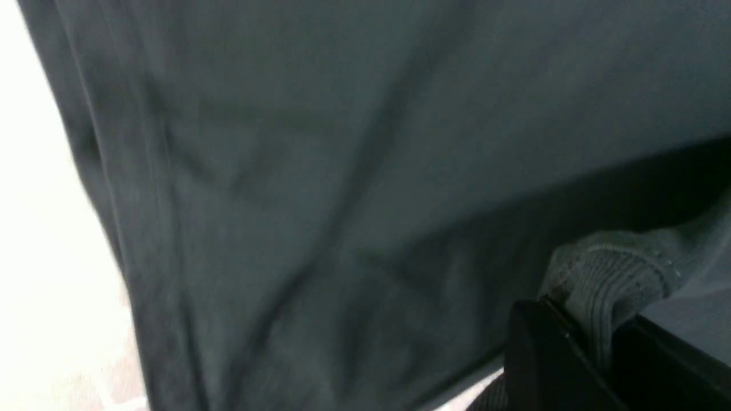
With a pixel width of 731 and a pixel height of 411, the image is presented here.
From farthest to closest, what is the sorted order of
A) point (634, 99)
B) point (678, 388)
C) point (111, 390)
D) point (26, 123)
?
point (634, 99), point (111, 390), point (26, 123), point (678, 388)

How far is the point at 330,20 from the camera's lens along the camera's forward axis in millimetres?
202

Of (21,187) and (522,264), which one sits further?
(522,264)

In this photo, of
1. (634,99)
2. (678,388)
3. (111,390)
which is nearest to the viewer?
(678,388)

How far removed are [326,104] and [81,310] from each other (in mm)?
127

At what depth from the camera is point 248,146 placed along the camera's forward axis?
0.676 feet

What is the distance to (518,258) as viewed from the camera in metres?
0.249

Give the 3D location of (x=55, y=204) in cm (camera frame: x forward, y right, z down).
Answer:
(19.2, -11.5, -0.3)

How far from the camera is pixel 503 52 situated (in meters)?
0.230

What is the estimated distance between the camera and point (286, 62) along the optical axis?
0.661 feet

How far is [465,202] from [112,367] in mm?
168

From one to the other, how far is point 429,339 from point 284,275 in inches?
3.12

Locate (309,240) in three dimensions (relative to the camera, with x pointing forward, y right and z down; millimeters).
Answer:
(224, -25, 12)

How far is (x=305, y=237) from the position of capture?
0.223m

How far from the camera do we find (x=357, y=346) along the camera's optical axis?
0.243 m

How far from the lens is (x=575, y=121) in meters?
0.242

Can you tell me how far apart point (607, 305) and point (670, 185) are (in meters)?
0.173

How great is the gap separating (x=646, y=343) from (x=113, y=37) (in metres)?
0.185

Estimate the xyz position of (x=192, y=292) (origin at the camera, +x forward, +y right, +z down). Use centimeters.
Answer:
(21.4, -7.2, 3.3)

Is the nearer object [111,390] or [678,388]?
[678,388]

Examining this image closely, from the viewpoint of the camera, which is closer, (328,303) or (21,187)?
(21,187)

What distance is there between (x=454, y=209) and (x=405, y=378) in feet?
0.281

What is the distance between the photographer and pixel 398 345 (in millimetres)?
248
